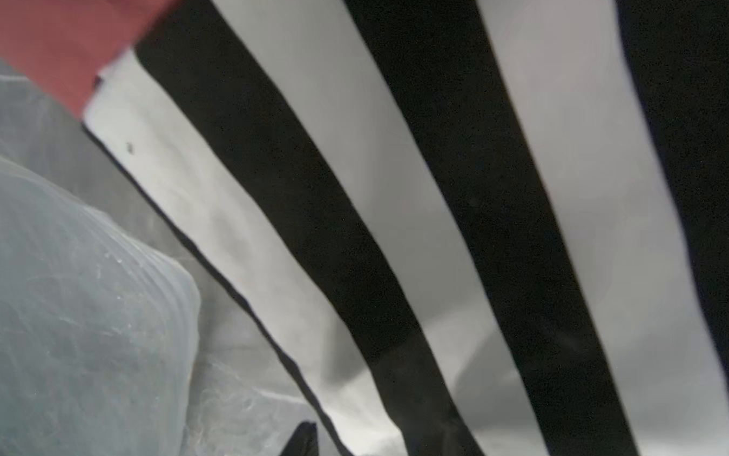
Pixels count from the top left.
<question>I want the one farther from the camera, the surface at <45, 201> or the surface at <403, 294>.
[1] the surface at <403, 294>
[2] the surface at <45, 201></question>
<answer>[2]</answer>
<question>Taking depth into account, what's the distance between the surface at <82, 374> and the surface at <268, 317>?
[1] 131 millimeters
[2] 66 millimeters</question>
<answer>[1]</answer>
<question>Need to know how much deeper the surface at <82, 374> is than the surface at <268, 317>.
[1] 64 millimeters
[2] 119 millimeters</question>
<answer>[1]</answer>
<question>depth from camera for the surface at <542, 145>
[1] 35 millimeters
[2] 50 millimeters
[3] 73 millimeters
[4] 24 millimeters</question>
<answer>[3]</answer>
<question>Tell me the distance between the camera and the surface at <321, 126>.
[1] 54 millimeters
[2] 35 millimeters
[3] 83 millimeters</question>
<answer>[3]</answer>
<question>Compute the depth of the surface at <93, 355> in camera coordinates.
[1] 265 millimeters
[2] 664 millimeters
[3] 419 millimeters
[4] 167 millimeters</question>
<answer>[4]</answer>
